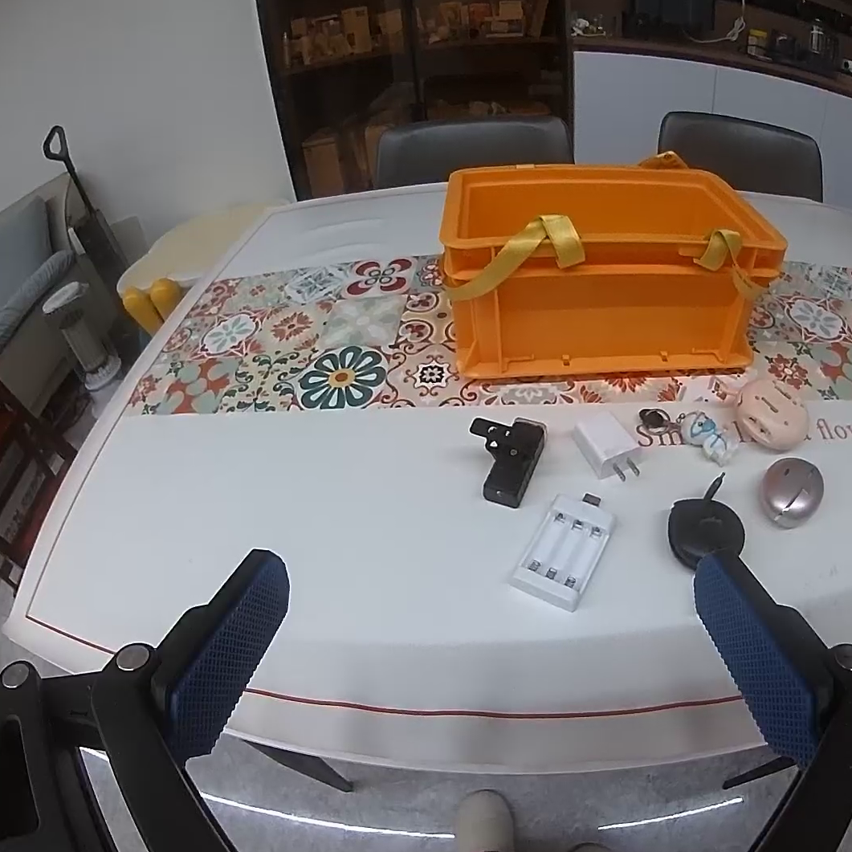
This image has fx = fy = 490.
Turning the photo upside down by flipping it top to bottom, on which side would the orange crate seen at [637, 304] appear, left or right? right
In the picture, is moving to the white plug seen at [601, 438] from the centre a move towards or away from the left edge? away from
